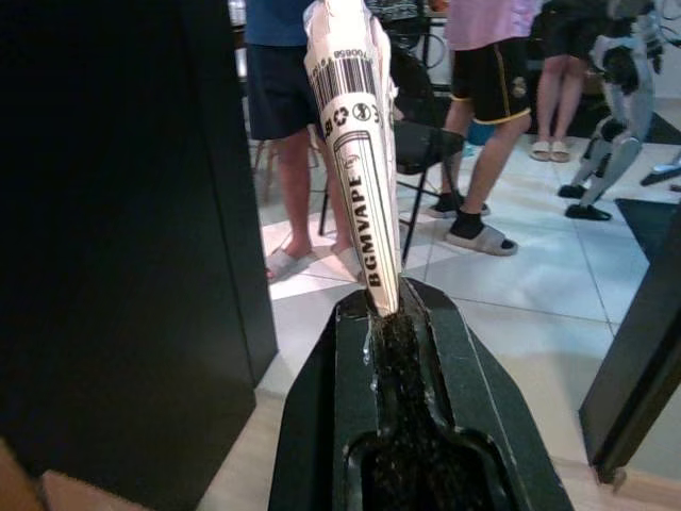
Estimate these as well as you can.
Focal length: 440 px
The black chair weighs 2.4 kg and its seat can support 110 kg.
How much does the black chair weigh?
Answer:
2.4 kg
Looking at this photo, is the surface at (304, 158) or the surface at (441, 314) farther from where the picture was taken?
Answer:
surface at (304, 158)
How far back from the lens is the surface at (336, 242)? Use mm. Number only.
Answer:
1490
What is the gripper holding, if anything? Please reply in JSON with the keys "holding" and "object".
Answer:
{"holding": true, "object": "crumpled white packaging printed with BGMVAPE and a barcode"}
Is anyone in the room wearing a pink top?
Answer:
Yes, one person is.
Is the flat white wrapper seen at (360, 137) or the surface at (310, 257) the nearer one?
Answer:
flat white wrapper seen at (360, 137)
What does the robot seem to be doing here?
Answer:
Picking up or carrying discarded packaging
